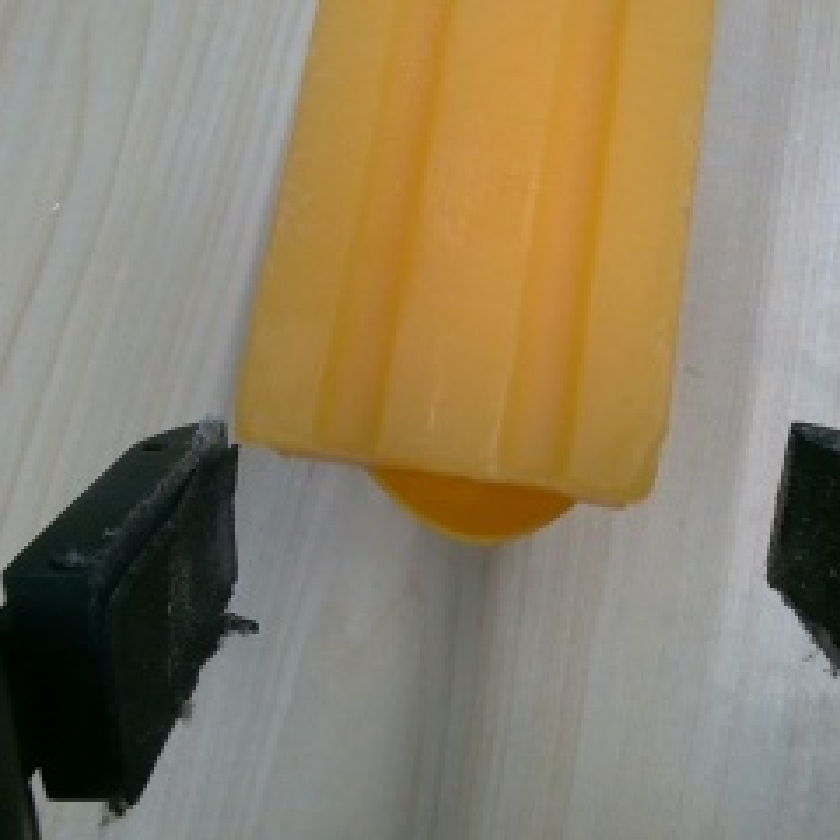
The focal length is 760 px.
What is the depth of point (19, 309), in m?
0.232
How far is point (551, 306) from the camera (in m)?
0.124
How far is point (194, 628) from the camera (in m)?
0.083
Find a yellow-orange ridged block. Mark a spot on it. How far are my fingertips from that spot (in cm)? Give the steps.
Where the fingertips would meet: pixel (502, 470), depth ≈ 11.4 cm
Yellow-orange ridged block: pixel (467, 320), depth ≈ 12.5 cm
Ahead = object depth − fingertip depth = 12.5 − 11.4 = 1.1 cm
Right of the fingertips ≈ -0.5 cm
Down from the fingertips ≈ -2.4 cm
Distance = √(ahead² + right² + down²) = √(1.1² + (-0.5)² + (-2.4)²) = 2.7 cm
